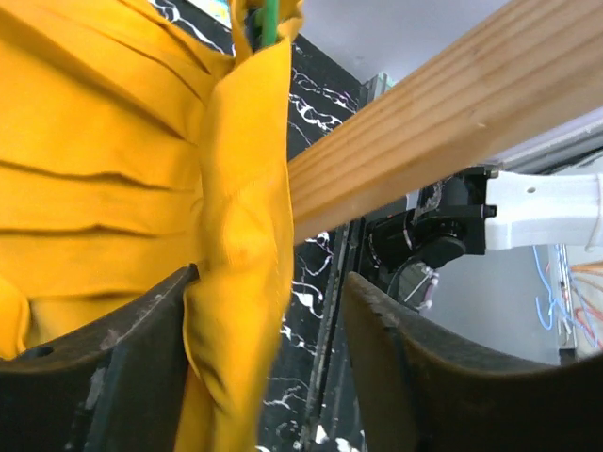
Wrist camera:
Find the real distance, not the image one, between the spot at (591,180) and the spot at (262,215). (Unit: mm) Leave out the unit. 368
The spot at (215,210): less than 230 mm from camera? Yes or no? Yes.
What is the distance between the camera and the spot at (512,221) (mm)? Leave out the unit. 383
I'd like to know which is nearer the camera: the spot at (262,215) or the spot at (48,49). spot at (262,215)
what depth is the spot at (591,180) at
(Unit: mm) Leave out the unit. 377
